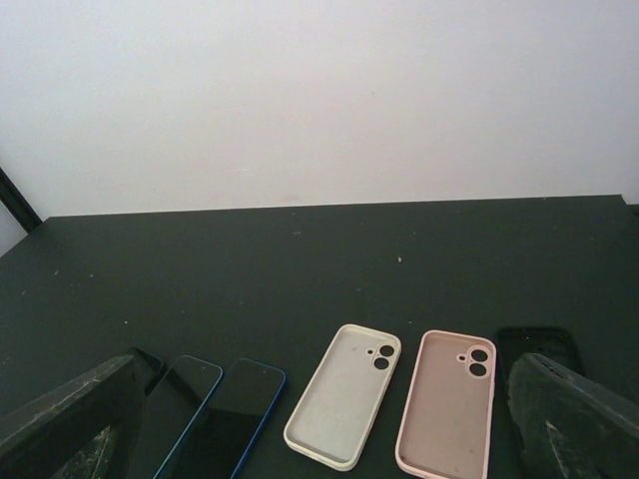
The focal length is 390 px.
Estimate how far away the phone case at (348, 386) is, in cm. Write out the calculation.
Actual size ≈ 14.9 cm
Opposite edges: (314, 458), (375, 330)
Apparent size = √((375 - 314)² + (458 - 330)²) = 142 px
Depth = focal length × actual size / apparent size = 390 × 14.9 / 142 = 40.9 cm
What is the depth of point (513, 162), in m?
0.560
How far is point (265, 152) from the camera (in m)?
0.642
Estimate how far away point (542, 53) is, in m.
0.465
